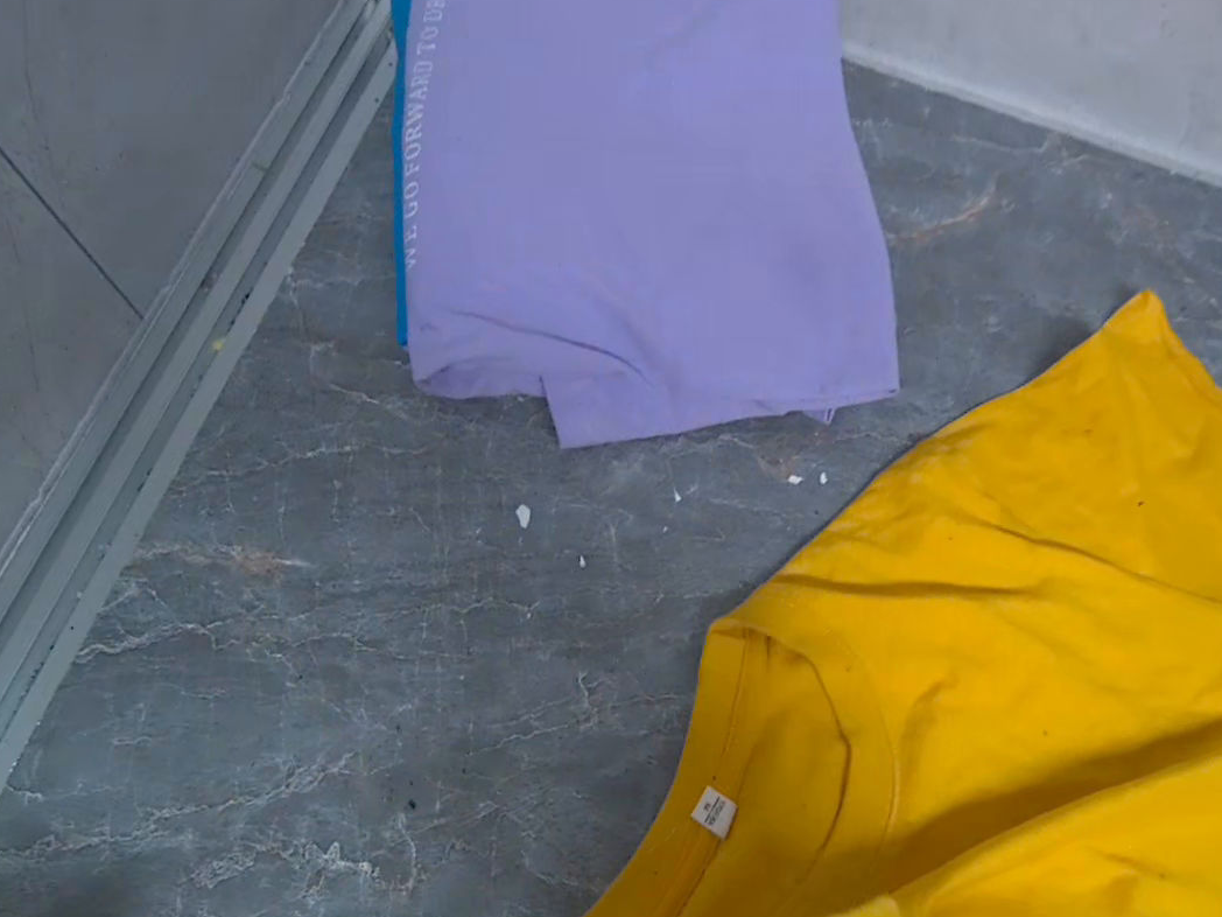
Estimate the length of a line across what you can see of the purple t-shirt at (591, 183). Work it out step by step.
Actual size: about 22.1 cm
Opposite edges: (399, 197), (861, 164)
Size in pixels = sqrt((861 - 399)^2 + (197 - 164)^2) = 463 px
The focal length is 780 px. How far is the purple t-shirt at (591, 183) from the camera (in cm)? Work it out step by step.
Depth = focal length * actual size / size in pixels = 780 * 22.1 / 463 = 37.2 cm
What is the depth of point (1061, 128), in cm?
48.8
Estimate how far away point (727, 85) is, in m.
0.403
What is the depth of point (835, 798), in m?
0.320
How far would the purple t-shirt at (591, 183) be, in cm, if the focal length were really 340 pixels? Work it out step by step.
Depth = focal length * actual size / size in pixels = 340 * 22.1 / 463 = 16.2 cm
